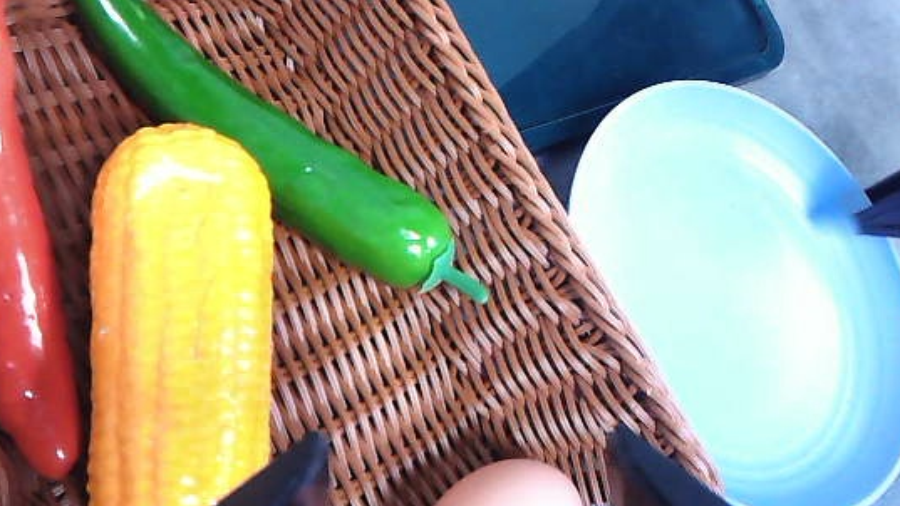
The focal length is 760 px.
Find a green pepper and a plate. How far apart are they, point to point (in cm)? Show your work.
Green pepper: at (384, 228), depth ≈ 24.2 cm
Plate: at (713, 208), depth ≈ 37.8 cm
Offset across the image ≈ 14.7 cm
Depth offset = 37.8 - 24.2 = 13.6 cm
Total distance = sqrt(offset across the image^2 + depth offset^2) = sqrt(14.7^2 + 13.6^2) = 20.0 cm
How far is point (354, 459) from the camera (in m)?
0.247
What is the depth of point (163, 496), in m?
0.183
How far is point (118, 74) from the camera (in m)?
0.239
